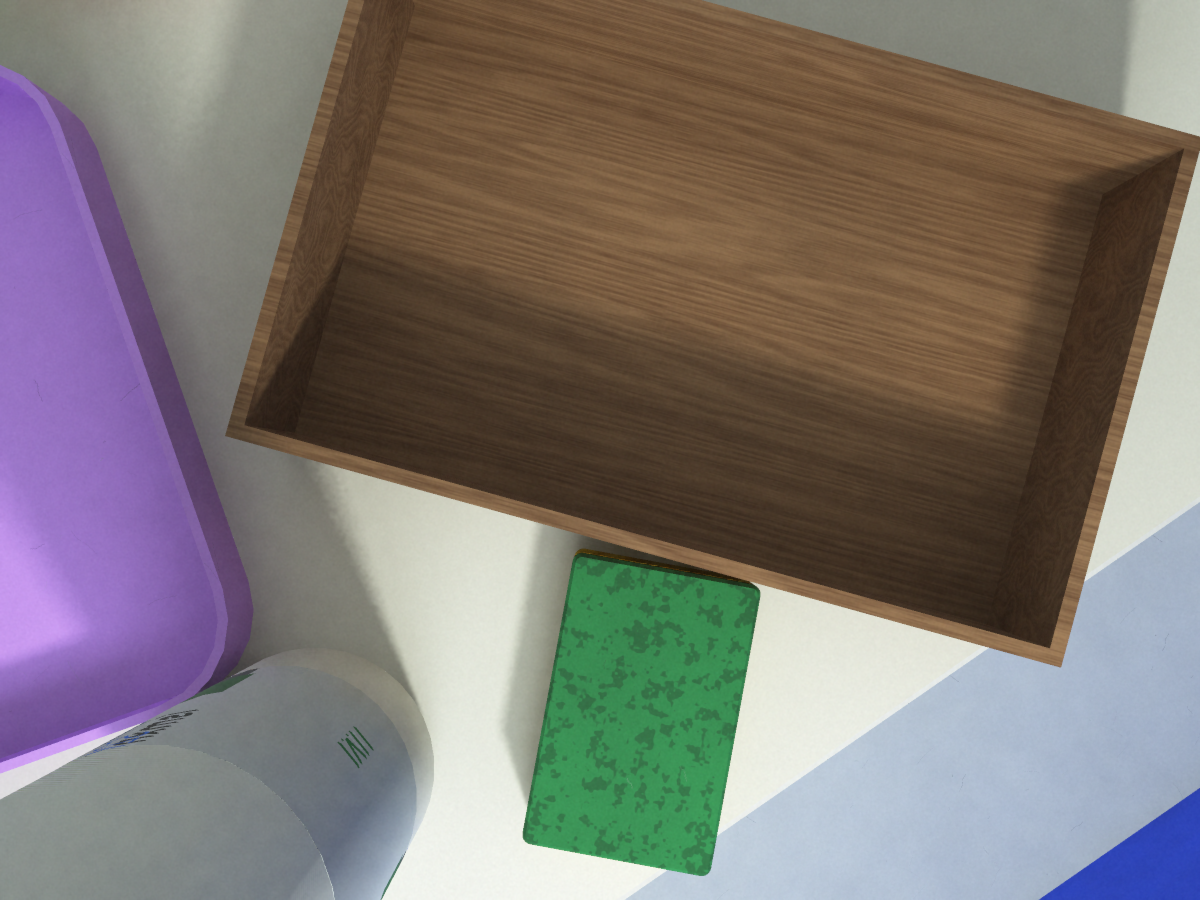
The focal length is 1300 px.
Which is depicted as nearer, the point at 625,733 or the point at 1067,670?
the point at 625,733

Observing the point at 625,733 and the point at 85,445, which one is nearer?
the point at 625,733

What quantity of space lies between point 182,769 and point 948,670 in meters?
0.250

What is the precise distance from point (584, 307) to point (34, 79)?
190mm

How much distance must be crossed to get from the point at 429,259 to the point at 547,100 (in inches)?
2.47

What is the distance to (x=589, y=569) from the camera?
0.382 metres

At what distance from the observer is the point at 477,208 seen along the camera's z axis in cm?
41.1

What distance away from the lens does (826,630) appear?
41.1cm

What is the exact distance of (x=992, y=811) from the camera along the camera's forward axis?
1.016 meters

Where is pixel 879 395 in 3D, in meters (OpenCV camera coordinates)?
(0.088, -0.017, 0.410)

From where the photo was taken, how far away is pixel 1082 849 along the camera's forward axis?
1.016 metres

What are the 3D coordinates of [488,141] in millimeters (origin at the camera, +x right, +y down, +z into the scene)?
(-35, -97, 412)

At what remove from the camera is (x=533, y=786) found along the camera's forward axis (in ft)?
1.249

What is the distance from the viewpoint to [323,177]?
363 millimetres

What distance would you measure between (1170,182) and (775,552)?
0.155 m

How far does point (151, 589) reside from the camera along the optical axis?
0.409 metres

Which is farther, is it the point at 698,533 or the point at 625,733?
the point at 698,533
